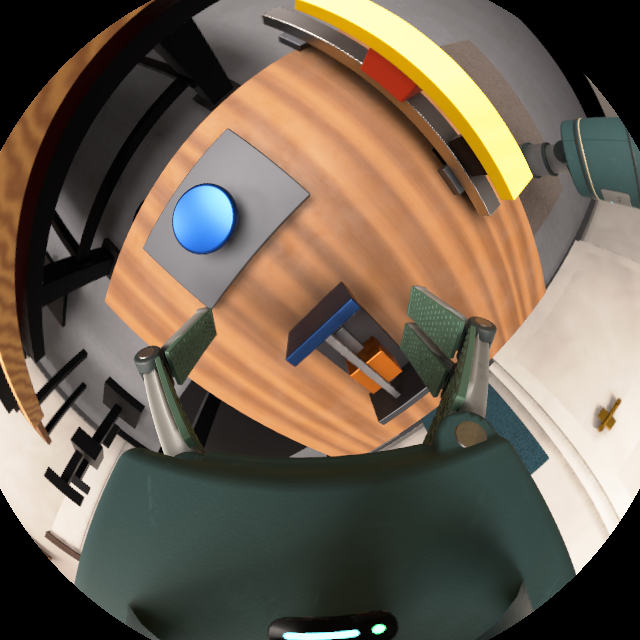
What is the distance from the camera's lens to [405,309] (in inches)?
10.92

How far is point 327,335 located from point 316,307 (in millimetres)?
52

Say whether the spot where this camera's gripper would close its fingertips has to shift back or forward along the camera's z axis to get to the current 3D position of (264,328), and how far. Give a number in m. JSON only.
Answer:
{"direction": "forward", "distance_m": 0.099}

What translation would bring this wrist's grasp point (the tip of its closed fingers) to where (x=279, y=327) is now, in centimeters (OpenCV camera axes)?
(-4.4, 1.0, 10.0)

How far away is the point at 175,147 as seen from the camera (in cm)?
63.3

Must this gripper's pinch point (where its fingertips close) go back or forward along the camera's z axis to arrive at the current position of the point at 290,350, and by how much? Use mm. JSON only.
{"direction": "forward", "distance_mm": 42}

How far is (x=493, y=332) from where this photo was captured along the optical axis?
0.095 metres

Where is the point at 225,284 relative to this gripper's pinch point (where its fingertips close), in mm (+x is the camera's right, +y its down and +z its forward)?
(-102, -41, 59)

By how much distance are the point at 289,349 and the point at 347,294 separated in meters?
0.081

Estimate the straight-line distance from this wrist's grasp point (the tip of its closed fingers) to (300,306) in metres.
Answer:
0.093

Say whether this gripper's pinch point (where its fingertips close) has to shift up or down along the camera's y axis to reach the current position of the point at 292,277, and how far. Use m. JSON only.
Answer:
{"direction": "up", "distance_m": 0.050}

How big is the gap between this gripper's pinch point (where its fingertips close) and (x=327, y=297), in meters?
0.070

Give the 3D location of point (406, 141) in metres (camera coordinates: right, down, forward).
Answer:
(0.103, -0.213, 0.184)

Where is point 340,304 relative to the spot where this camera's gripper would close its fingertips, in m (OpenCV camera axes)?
(0.026, -0.014, 0.022)

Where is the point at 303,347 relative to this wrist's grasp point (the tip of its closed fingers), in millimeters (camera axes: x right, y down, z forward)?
(-8, 26, 31)

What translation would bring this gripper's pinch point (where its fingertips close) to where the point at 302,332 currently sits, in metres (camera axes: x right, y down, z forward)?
(-0.010, 0.013, 0.050)

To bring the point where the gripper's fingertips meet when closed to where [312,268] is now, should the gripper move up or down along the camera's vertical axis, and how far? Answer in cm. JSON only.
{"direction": "up", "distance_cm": 5.9}

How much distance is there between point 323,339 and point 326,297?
0.057 metres

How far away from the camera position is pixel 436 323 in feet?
0.433

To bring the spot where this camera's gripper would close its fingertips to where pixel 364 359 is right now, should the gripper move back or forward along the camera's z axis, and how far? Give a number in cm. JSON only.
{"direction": "forward", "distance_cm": 7.8}
